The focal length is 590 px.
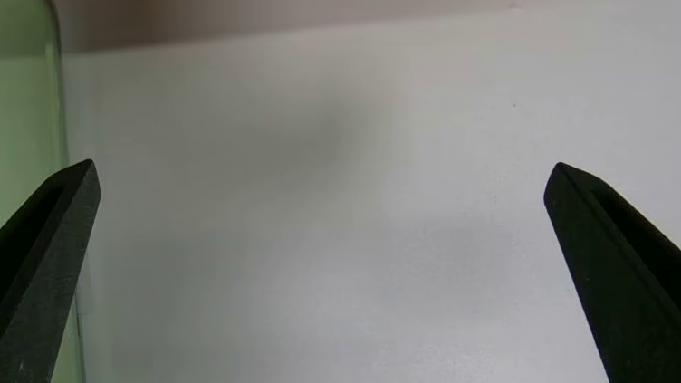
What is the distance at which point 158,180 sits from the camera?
0.252 metres

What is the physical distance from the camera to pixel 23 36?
0.816 feet

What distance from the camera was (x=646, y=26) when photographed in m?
0.264

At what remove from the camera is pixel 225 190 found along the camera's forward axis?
0.253 m

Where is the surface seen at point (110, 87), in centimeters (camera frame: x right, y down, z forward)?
(-10.2, -4.6, 25.2)

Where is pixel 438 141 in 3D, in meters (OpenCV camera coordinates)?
(0.041, -0.021, 0.258)

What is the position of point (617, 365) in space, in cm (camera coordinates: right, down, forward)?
(4.2, 2.7, 9.4)

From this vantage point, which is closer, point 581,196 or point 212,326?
point 581,196

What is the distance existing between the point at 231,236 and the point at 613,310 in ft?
0.594

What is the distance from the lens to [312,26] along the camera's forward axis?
0.846 ft

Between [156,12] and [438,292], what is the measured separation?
6.84 inches

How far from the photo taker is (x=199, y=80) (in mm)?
254

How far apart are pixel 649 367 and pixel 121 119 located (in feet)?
0.736

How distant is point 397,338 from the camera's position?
0.254m

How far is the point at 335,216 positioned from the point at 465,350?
0.259 ft

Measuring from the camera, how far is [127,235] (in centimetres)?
25.0

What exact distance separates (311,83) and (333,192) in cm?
4.8

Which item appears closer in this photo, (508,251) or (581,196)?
(581,196)

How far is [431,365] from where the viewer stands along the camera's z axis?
255mm

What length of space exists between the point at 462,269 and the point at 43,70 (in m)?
0.203
